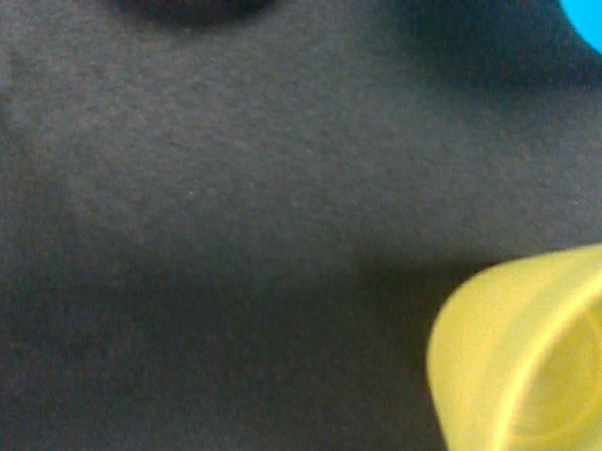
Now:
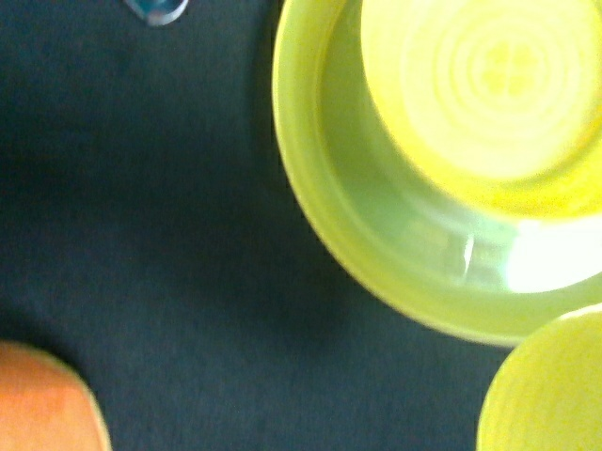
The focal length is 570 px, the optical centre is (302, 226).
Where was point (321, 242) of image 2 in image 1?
out of view
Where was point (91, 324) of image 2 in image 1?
out of view
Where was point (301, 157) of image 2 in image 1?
out of view
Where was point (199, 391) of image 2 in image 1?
out of view
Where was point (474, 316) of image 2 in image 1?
out of view
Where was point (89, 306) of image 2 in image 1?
out of view
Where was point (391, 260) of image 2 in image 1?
out of view
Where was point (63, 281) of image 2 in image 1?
out of view
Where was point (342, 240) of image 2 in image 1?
out of view
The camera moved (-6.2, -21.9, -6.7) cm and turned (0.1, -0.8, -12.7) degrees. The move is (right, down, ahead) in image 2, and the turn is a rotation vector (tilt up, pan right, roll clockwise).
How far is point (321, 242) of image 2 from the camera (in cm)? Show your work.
Match in image 1: out of view, so can't triangulate
Estimated depth ≈ 23.1 cm
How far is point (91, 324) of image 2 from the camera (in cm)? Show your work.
Match in image 1: out of view, so can't triangulate
Estimated depth ≈ 23.3 cm
